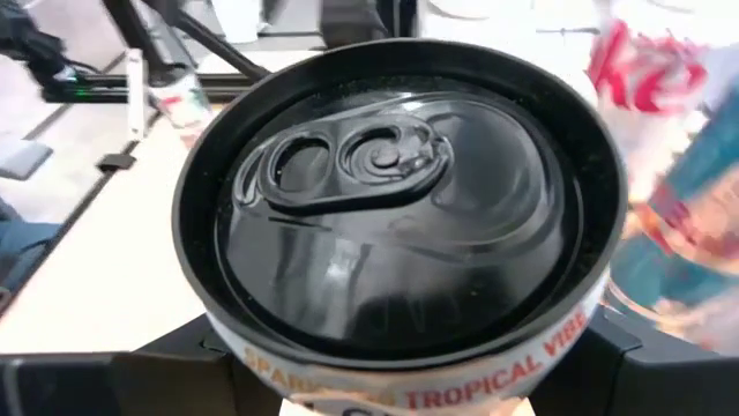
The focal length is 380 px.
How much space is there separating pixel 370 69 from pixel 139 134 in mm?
674

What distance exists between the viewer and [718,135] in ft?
0.423

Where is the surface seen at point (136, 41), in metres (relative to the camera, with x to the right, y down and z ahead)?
(-0.377, -0.278, 0.608)

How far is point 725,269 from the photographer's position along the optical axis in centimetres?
15.0

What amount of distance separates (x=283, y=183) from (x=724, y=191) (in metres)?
0.154

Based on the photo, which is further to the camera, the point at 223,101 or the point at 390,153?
the point at 223,101

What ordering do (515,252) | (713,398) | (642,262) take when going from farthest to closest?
(642,262) > (515,252) > (713,398)

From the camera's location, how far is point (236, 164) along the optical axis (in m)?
0.086

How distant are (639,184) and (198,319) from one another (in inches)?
11.04

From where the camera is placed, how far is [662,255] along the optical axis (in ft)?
0.540

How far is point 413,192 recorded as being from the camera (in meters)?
0.070

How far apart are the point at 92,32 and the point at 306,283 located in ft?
12.693

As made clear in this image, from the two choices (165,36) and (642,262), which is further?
(165,36)

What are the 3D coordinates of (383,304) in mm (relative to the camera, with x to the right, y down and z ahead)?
(3, 16, 62)

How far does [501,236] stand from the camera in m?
0.066

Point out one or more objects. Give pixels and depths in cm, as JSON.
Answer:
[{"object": "black-topped can", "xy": [398, 191], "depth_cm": 7.0}]

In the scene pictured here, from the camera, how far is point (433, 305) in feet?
0.201

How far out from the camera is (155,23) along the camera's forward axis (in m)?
0.627
